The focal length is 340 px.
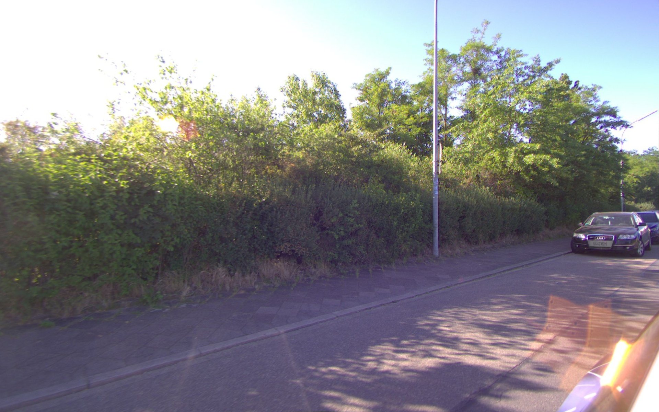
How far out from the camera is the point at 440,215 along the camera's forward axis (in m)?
10.5

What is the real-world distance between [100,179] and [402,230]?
22.0 ft

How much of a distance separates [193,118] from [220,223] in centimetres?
180

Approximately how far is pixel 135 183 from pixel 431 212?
7891 millimetres

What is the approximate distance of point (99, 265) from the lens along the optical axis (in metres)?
5.03

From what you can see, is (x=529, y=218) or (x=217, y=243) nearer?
(x=217, y=243)

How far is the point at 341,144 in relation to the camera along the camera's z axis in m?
9.82

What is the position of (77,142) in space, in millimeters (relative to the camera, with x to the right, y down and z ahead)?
(-4276, -985, 5884)

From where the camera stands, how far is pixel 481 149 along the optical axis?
17326mm

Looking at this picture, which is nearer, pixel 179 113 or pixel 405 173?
pixel 179 113

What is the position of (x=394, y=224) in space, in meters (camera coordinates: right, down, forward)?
(1.82, 0.57, 8.93)

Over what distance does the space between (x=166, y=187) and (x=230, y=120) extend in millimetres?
2656

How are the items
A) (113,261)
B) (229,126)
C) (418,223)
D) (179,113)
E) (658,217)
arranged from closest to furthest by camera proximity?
(113,261)
(179,113)
(229,126)
(418,223)
(658,217)

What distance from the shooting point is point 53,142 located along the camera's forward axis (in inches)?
235

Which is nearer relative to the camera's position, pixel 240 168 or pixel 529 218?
pixel 240 168

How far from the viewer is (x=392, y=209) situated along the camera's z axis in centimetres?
896

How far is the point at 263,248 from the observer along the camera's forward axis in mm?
6619

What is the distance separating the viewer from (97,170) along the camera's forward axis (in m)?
5.51

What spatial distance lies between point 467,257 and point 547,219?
10019 millimetres

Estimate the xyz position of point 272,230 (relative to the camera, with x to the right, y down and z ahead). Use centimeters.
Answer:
(-104, 54, 673)

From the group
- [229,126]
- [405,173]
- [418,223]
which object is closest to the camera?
[229,126]

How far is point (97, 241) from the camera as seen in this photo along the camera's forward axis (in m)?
4.92

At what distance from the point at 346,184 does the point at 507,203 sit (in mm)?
8158
